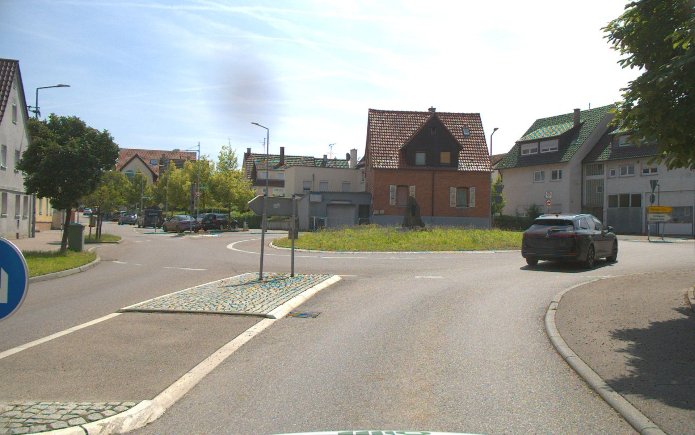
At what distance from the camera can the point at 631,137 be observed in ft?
26.9

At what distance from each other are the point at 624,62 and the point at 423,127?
3808 centimetres

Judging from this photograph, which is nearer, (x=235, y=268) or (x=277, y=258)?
(x=235, y=268)

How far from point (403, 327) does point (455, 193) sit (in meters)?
39.3

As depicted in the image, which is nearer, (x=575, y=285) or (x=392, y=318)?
(x=392, y=318)

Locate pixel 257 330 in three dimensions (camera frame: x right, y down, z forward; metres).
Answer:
(-1.23, 1.42, 7.51)

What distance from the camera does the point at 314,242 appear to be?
25.5 metres

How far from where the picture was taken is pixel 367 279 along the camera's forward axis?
13380 millimetres

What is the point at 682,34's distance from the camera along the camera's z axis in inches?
213

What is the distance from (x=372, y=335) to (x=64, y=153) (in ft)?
50.2

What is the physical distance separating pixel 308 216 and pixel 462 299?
38356mm

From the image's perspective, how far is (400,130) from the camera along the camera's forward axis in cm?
4865

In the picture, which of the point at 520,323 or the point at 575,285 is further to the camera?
the point at 575,285

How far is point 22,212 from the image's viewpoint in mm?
31273

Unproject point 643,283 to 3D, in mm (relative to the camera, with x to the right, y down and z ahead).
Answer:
(5498, 1256, 11074)

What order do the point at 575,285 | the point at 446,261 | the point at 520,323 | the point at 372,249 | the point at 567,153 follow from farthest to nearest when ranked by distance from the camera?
the point at 567,153 > the point at 372,249 > the point at 446,261 > the point at 575,285 > the point at 520,323

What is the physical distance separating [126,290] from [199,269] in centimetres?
436

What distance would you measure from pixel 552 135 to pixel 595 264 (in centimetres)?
4195

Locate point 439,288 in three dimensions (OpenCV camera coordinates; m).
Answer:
(1.74, 1.41, 11.75)

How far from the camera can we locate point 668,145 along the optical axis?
7.87 meters

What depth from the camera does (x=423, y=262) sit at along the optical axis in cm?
1777

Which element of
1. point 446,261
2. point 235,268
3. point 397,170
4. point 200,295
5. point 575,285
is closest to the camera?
point 200,295

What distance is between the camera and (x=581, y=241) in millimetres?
15626
